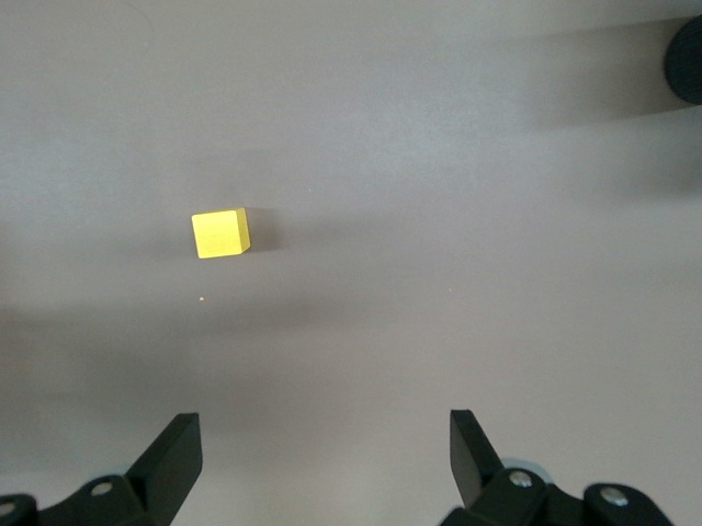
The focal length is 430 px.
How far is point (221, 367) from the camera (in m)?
0.556
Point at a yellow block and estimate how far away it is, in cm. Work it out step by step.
Position in the image: (221, 230)
Opposite edges: (218, 212), (223, 255)
Apparent span = sqrt((223 - 218)^2 + (255 - 212)^2) = 43 px
Actual span: about 4.8 cm
Depth = focal length * actual span / apparent span = 430 * 4.8 / 43 = 48.0 cm
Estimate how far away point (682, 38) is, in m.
0.457
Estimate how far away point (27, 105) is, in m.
0.496
